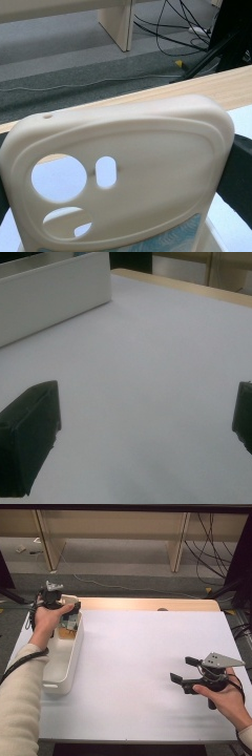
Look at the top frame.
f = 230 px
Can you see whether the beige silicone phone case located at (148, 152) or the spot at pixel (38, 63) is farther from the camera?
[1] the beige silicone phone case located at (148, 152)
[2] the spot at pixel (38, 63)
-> 2
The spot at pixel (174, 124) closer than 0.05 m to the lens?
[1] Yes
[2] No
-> 2
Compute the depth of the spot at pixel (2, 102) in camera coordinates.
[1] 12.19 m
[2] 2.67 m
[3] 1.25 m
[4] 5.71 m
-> 3
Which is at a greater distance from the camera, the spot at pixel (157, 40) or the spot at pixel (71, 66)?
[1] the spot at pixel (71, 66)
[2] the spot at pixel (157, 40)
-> 2
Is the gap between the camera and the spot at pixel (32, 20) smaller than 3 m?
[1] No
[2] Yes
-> 2
